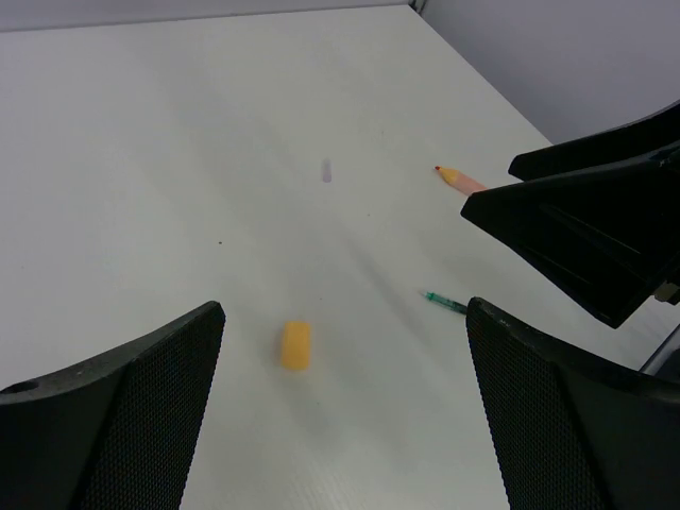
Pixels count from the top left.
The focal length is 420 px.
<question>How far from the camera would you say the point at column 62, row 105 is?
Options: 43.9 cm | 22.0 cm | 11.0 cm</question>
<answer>43.9 cm</answer>
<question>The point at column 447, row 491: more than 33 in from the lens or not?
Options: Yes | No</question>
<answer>No</answer>
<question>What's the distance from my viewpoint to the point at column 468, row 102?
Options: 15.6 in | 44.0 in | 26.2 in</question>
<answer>26.2 in</answer>
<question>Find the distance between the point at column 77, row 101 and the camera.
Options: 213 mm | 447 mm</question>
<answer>447 mm</answer>
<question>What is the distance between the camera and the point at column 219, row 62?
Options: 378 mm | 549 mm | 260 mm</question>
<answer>549 mm</answer>
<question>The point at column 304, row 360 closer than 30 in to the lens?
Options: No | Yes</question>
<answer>Yes</answer>
